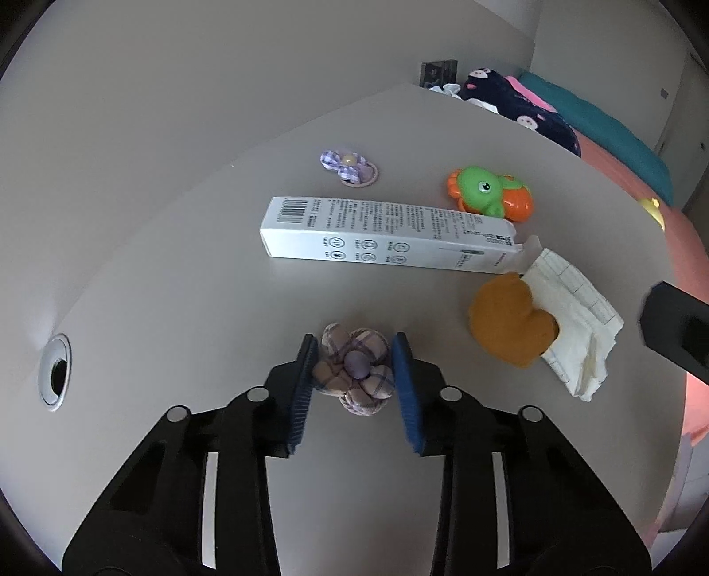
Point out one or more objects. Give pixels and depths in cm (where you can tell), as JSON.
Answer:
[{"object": "long white carton", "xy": [385, 231], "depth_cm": 13.7}, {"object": "purple plaid fabric flower", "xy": [354, 374], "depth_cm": 10.4}, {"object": "grey table", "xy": [221, 288], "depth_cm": 14.8}, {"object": "crumpled white tissue", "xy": [575, 328], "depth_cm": 10.6}, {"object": "orange plush", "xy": [509, 325], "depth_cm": 10.6}, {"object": "purple hair tie", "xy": [351, 165]}]

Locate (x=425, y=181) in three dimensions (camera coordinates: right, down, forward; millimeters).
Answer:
(56, -82, 204)

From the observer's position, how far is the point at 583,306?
0.109 meters

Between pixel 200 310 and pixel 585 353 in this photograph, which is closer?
pixel 585 353

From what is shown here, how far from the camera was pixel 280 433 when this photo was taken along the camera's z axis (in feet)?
0.217

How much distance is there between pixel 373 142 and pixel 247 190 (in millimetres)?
127

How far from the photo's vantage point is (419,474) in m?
0.096

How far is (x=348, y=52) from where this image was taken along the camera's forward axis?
0.791 ft

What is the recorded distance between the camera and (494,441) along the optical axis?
0.063m

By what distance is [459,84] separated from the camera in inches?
18.51

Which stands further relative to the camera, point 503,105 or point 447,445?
point 503,105

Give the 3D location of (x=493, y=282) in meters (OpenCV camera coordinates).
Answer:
(0.063, 0.000, 0.113)

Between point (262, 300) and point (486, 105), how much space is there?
0.572 m

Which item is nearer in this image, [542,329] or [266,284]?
[542,329]

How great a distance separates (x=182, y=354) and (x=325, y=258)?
99 millimetres

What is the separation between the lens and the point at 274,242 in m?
0.147

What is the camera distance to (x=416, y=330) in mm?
135

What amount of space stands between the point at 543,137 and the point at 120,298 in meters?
0.523
